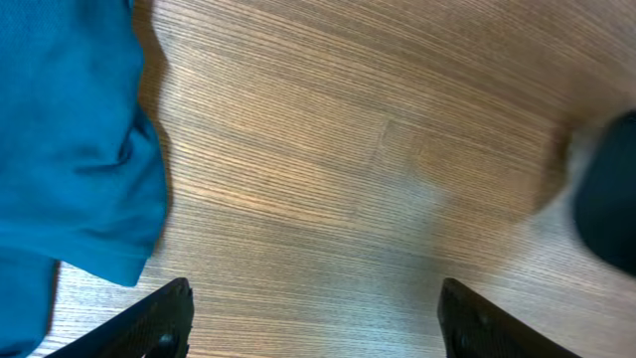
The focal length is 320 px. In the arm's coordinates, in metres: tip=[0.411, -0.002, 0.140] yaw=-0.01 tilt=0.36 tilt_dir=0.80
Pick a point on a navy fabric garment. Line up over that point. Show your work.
Navy fabric garment: pixel (82, 175)
Spot straight below the gripper: (265, 185)
Gap right in the picture ≈ -0.105 m
Gap up in the picture ≈ 0.017 m
Picture right, in the arm's axes = (cos(yaw), sin(yaw)) = (cos(-0.01), sin(-0.01)) = (1.000, -0.010)
Picture up, in the arm's axes = (-sin(yaw), cos(yaw)) = (0.010, 1.000)
Move = gap right × picture right + gap up × picture up = -0.105 × (1.000, -0.010) + 0.017 × (0.010, 1.000) = (-0.105, 0.018) m
Goal = tip + move = (0.411, -0.002) + (-0.105, 0.018) = (0.306, 0.016) m
Length of the move = √((-0.105)² + 0.018²) = 0.107 m
Lined up to begin with (within 0.02 m)? 0.107 ≥ 0.02, so no
